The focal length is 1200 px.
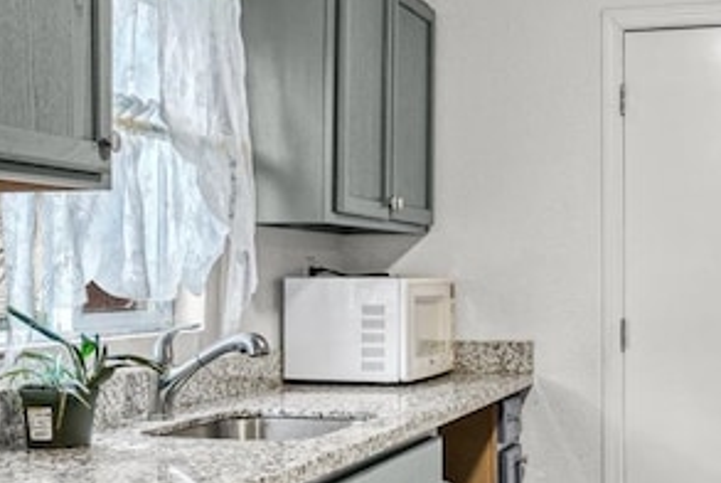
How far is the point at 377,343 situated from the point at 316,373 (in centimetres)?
21

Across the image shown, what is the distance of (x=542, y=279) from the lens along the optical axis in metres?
3.69

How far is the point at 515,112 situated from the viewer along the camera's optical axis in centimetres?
374

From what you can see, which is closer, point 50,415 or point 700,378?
point 50,415

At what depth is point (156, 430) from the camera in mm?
2402

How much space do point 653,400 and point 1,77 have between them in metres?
2.42

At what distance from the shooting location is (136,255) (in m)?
2.54

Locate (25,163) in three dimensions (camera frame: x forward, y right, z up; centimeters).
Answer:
(174, -47, 11)

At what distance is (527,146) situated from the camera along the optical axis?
12.2ft

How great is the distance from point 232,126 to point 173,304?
0.44m

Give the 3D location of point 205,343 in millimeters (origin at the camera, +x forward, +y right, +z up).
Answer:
(2969, -378, -251)

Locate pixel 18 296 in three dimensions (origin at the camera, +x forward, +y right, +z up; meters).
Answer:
(2.29, -0.63, -0.10)

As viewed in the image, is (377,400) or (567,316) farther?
(567,316)

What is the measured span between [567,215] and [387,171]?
2.11ft

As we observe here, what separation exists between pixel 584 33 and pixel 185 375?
5.94 ft

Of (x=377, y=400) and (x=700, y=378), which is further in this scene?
(x=700, y=378)

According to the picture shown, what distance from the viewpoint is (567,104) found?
12.1 feet

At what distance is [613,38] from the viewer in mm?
3644

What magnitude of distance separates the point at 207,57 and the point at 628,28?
1.44m

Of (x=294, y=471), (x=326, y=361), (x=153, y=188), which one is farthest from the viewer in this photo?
(x=326, y=361)

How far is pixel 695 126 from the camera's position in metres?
3.54

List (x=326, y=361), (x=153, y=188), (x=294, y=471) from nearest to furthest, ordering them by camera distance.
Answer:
(x=294, y=471)
(x=153, y=188)
(x=326, y=361)

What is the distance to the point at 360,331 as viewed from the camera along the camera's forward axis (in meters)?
3.28
